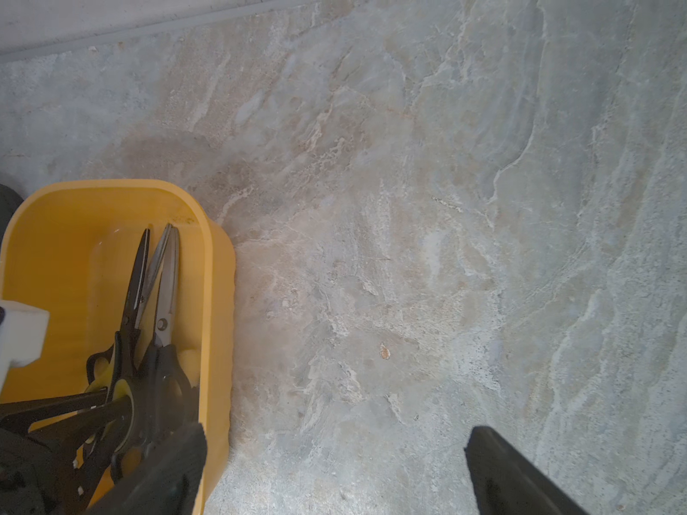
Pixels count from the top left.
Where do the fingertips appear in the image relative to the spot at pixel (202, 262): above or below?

Below

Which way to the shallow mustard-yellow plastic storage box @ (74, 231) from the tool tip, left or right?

Left

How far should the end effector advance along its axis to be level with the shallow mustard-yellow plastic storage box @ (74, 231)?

Roughly 17.5 cm

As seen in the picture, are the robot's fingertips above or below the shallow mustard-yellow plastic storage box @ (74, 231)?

Below

